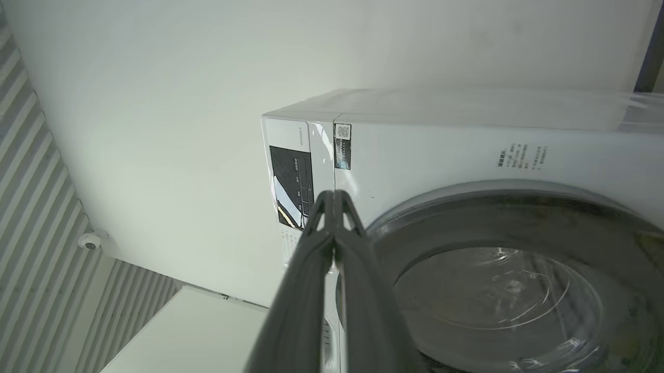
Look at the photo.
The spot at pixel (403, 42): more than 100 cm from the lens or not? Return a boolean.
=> False
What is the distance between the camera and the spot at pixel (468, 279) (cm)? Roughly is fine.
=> 45 cm
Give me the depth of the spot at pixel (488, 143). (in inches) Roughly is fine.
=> 12 in
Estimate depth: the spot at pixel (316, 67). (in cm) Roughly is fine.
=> 91 cm
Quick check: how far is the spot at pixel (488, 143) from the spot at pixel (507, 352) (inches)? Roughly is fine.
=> 17 in
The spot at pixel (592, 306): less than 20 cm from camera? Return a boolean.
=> False
